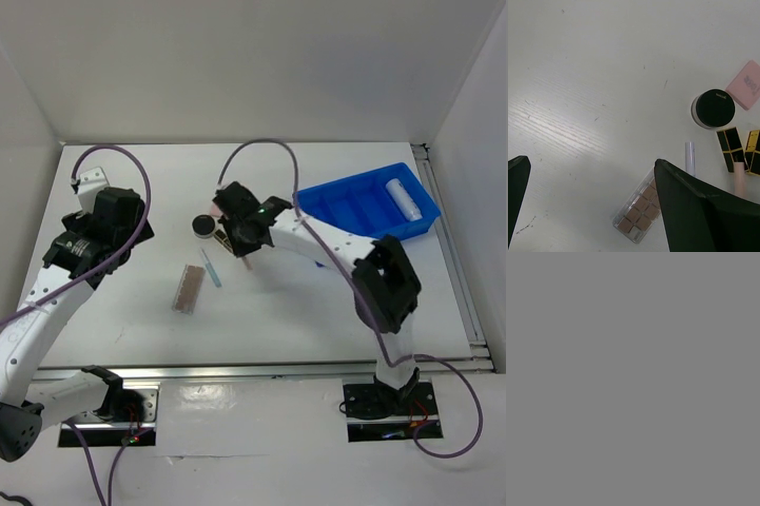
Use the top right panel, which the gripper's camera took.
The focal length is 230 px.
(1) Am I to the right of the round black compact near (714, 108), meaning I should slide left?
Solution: Nope
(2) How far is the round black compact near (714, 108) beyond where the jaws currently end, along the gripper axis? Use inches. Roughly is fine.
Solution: The approach depth from the fingertips to the round black compact near (714, 108) is about 7 in.
